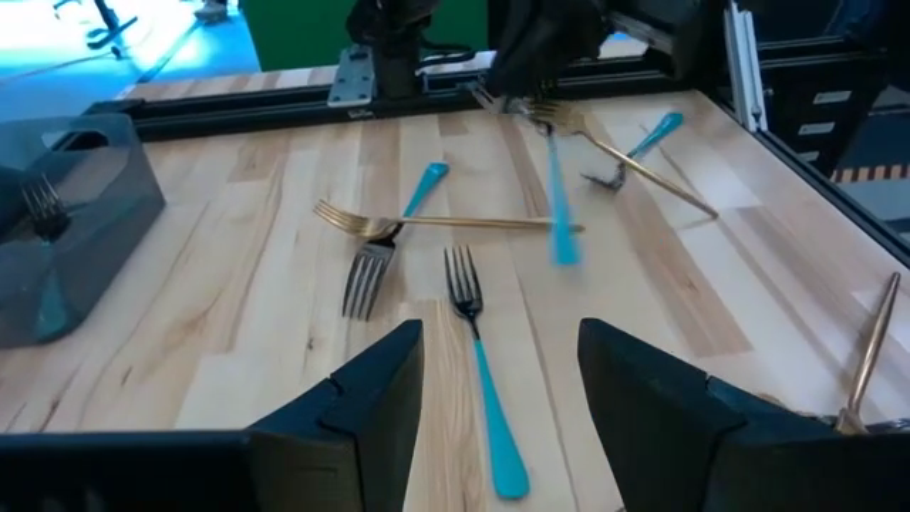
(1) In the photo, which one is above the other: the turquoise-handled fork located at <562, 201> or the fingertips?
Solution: The turquoise-handled fork located at <562, 201>.
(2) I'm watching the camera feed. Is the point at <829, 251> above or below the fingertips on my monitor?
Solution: Above.
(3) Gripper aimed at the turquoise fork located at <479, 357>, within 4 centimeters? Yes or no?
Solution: No.
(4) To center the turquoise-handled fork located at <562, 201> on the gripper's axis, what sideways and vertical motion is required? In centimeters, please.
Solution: Right: 8 centimeters, then down: 3 centimeters.
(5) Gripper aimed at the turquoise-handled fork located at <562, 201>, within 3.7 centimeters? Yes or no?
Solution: No.
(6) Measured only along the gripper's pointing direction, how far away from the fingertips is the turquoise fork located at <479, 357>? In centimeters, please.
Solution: 15 centimeters.
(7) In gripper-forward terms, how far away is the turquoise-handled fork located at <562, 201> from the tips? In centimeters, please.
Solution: 30 centimeters.
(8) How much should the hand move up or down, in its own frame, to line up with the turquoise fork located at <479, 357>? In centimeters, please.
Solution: Down: 10 centimeters.
